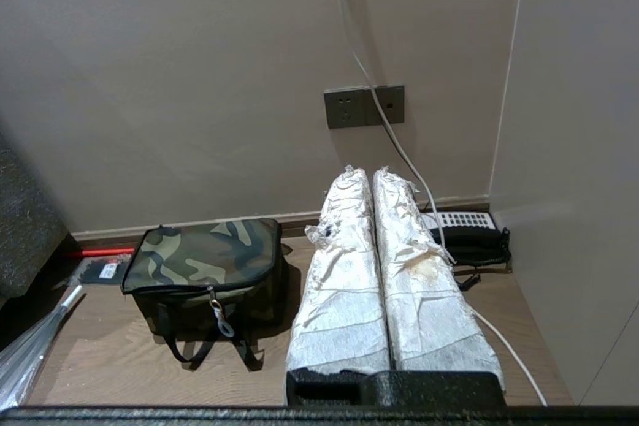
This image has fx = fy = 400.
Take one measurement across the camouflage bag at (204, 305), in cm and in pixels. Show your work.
Real size ≈ 28.8 cm
Endpoints: (204, 224), (204, 357)
Size in the image = 357 - 224 = 133 px
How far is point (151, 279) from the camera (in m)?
0.799
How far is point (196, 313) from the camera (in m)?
0.816
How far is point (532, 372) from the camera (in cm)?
74.6
